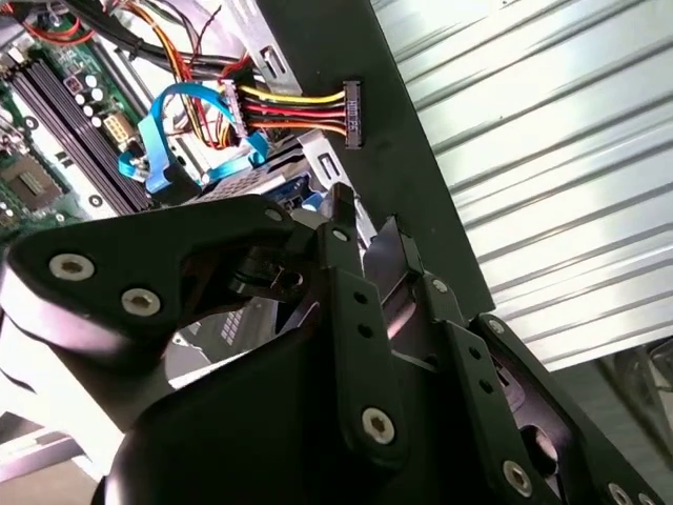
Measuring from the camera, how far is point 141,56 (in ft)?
0.858

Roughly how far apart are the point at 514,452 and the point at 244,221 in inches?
2.96

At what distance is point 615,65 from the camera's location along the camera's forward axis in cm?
30.9

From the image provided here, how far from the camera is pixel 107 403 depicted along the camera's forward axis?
0.063m

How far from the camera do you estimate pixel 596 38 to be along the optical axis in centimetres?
30.0

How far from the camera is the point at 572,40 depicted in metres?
0.302

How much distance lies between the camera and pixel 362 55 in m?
0.153

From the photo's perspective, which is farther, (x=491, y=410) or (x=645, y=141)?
(x=645, y=141)

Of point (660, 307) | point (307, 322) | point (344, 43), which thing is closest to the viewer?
point (307, 322)

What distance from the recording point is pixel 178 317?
7.0cm

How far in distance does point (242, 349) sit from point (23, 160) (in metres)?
0.248

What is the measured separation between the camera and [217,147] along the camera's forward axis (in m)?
0.305

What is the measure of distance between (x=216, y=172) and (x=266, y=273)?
0.192 meters

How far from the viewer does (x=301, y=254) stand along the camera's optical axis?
0.112 meters

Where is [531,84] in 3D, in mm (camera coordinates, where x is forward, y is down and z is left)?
(318, -128, -151)

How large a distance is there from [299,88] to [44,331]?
12.9 centimetres

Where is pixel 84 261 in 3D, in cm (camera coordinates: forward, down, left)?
(7.0, 0.2, 4.3)

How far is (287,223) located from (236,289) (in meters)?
0.022

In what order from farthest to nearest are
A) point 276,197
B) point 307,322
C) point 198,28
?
1. point 198,28
2. point 276,197
3. point 307,322

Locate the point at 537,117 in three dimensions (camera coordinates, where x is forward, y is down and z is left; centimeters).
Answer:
(33.0, -10.7, -16.2)

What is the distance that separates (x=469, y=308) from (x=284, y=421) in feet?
0.531

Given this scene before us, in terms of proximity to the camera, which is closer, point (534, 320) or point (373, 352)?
point (373, 352)

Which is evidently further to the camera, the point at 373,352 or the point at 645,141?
the point at 645,141
